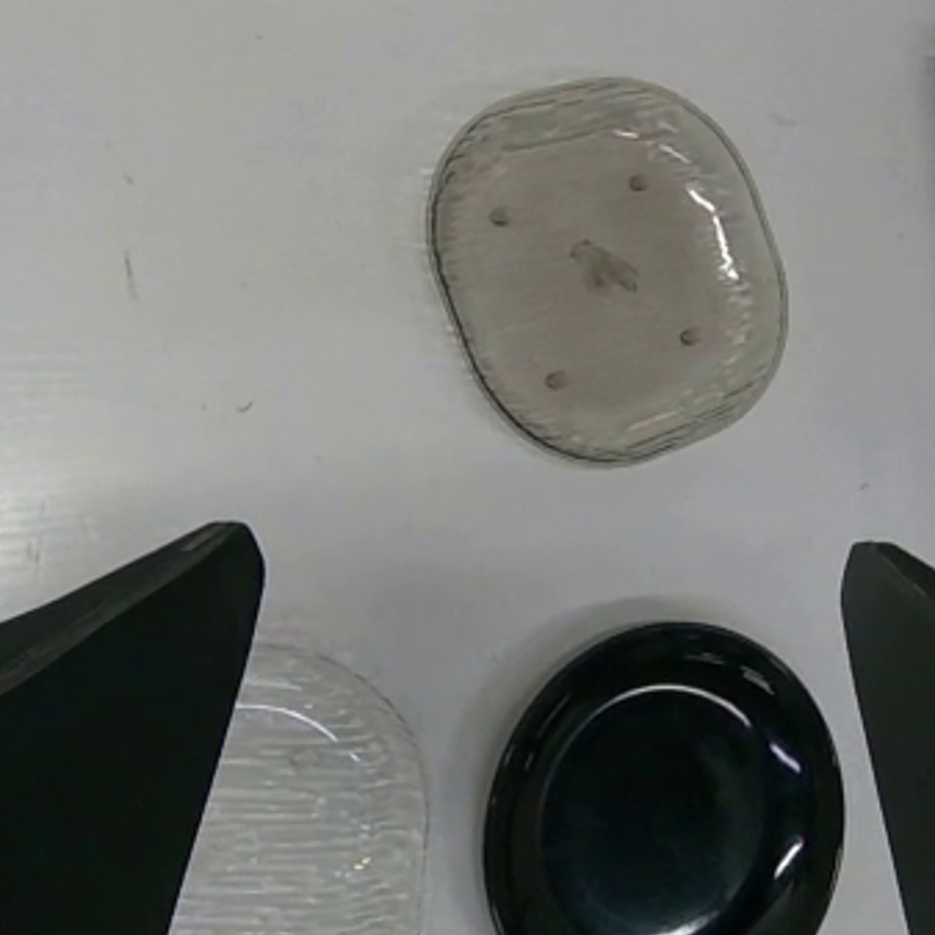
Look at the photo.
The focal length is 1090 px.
1. If the picture stays fixed, which way must the frame move to put the glossy black plate at (x=665, y=789) in the centre, right or left?
right
2. To get the glossy black plate at (x=665, y=789) more centred, should the arm rotate the camera a bit left?
no
